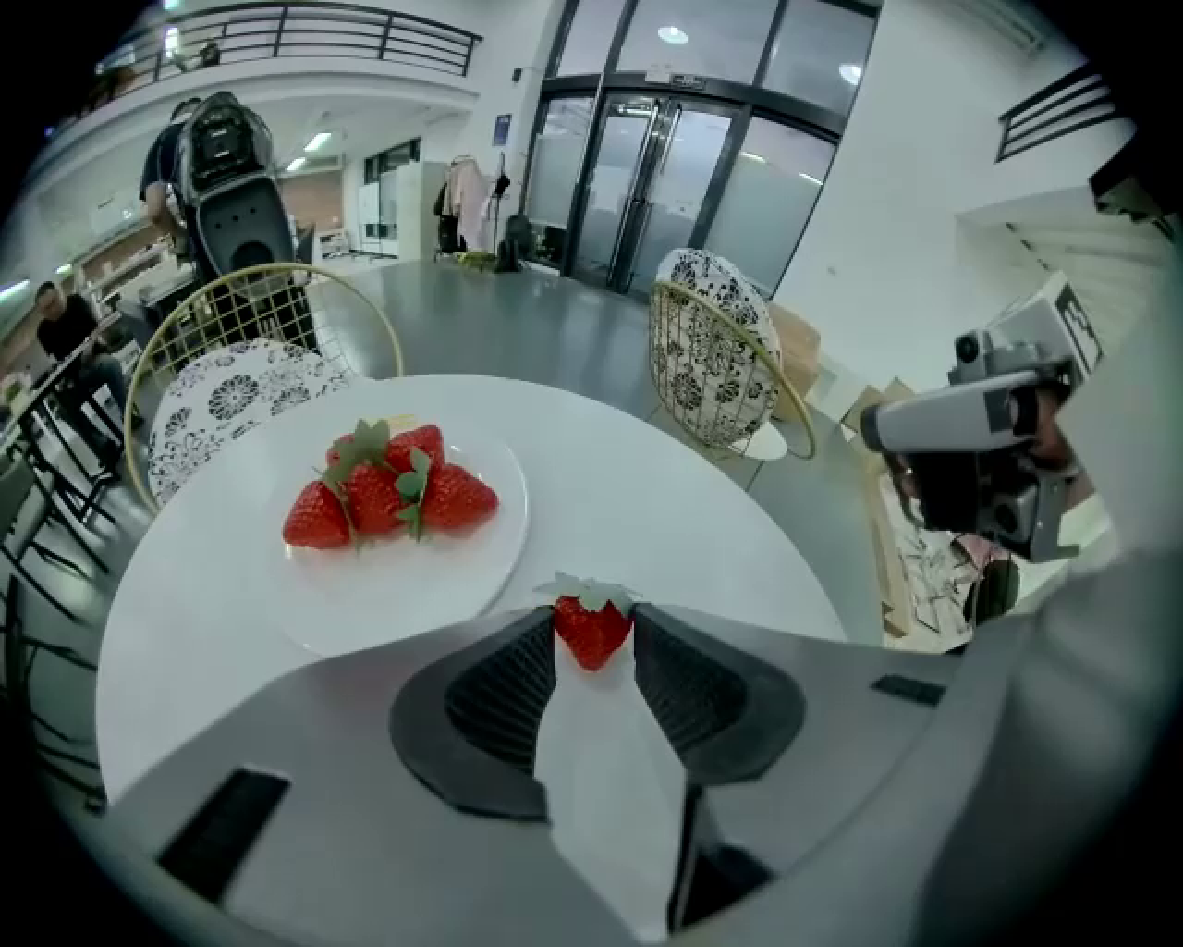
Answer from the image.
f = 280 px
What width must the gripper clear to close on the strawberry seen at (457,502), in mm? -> Close to 34 millimeters.
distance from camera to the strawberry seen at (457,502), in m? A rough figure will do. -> The strawberry seen at (457,502) sits about 0.12 meters away.
